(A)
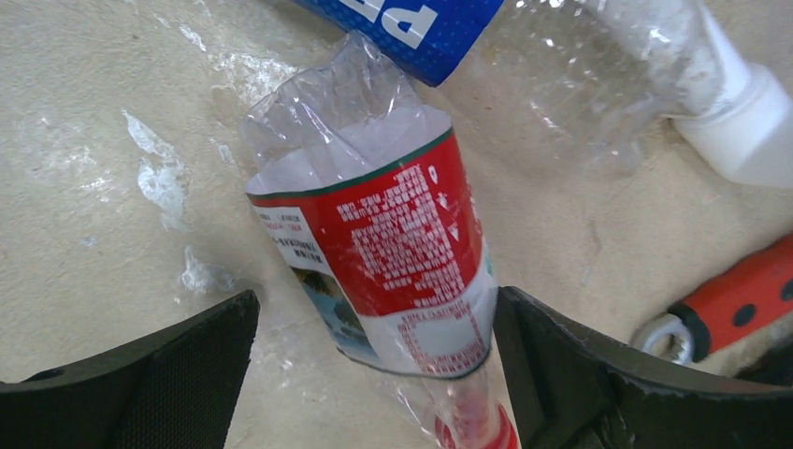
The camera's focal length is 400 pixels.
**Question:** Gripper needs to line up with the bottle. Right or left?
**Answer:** Right.

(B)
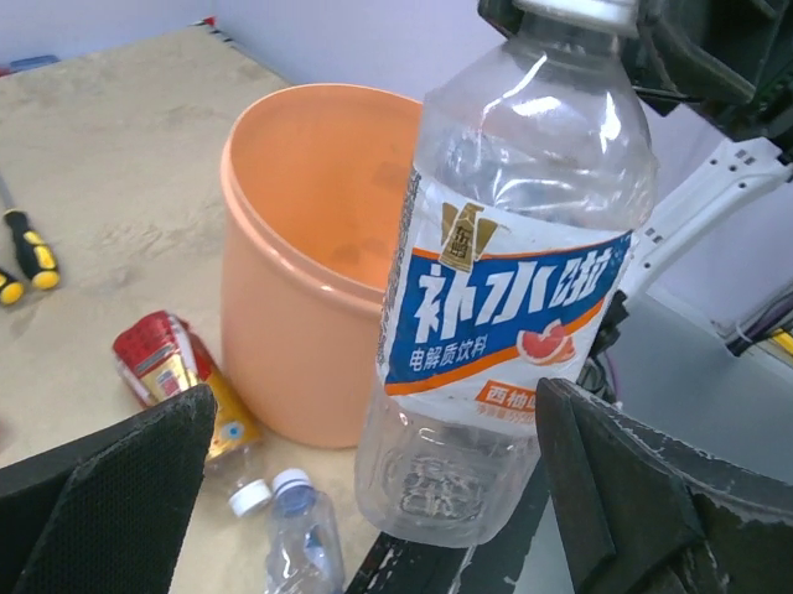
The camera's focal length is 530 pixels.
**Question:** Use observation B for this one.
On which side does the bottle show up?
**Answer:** Right.

